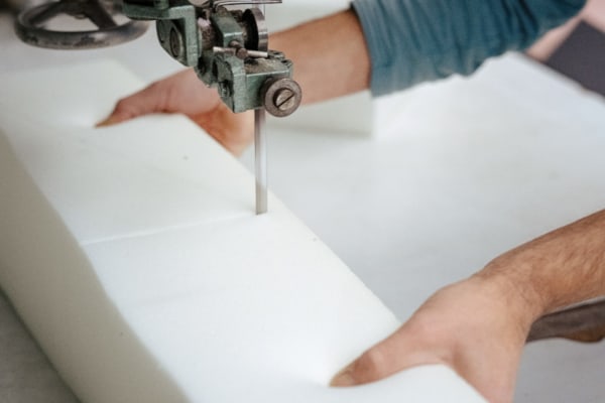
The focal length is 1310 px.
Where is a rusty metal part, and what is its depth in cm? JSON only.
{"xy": [281, 96], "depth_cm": 123.4}
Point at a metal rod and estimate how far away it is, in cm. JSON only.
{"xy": [260, 161], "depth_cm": 137.6}
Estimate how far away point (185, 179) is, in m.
1.462
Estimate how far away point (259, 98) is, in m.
1.247
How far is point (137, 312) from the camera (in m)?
1.254
